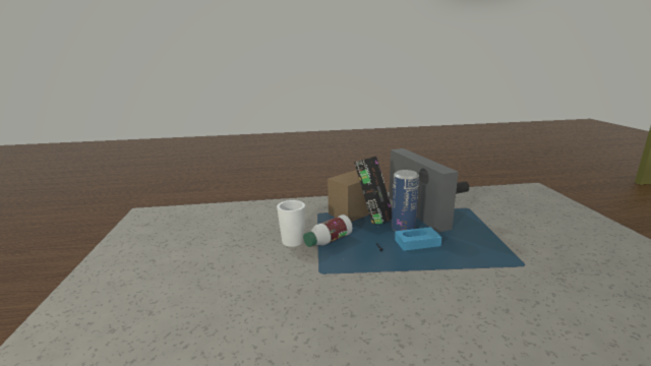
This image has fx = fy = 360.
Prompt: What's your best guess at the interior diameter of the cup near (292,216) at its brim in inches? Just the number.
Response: 2

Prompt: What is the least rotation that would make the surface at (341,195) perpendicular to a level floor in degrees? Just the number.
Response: 0

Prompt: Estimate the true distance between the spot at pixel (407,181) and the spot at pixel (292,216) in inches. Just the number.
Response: 10

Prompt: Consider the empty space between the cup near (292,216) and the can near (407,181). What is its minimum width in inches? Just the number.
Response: 8

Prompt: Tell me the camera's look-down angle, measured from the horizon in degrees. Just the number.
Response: 20

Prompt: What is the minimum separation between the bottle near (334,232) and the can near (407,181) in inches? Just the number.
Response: 4

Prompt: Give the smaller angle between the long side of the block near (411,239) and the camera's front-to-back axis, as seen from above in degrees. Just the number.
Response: 79

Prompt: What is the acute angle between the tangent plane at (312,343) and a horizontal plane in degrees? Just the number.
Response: 0

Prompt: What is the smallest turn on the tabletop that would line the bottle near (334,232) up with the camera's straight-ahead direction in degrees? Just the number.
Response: 50

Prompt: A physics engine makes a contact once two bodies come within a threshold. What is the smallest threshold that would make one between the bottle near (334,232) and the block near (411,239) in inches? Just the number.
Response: 4

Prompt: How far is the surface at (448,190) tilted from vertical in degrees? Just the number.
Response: 0

